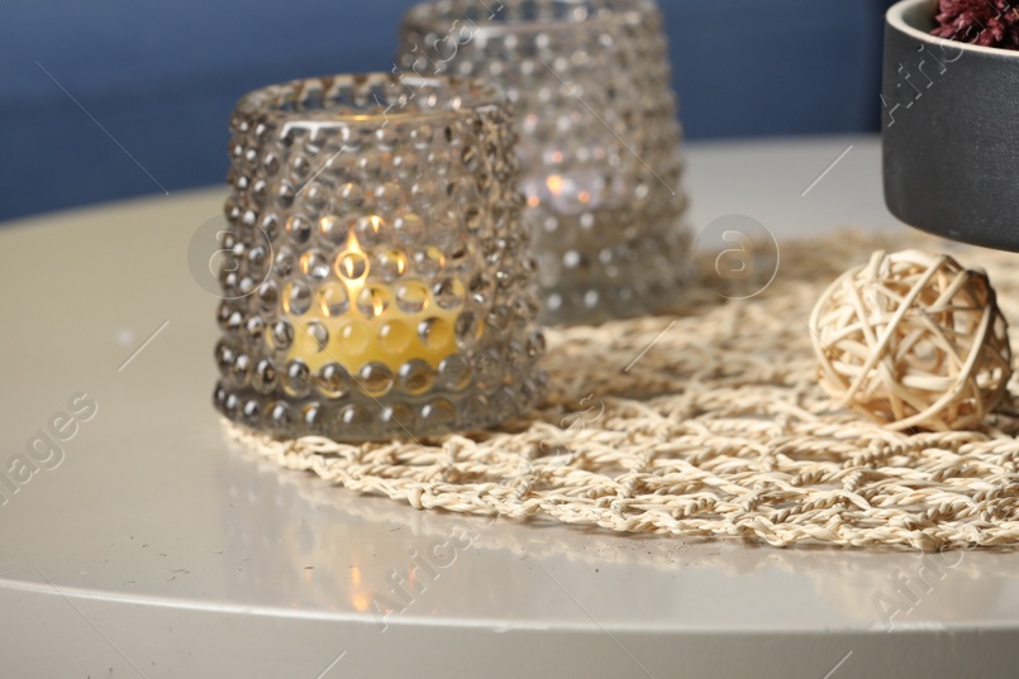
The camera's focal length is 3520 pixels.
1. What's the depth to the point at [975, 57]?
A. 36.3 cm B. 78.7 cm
B
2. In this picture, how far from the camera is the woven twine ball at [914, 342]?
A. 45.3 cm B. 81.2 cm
B
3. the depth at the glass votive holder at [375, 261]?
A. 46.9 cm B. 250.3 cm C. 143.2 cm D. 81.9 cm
D
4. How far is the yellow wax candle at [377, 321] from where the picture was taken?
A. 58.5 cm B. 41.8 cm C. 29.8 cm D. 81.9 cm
D
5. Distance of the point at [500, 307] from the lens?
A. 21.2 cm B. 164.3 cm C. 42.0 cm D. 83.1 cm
D
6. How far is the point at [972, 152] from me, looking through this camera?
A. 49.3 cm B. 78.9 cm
B
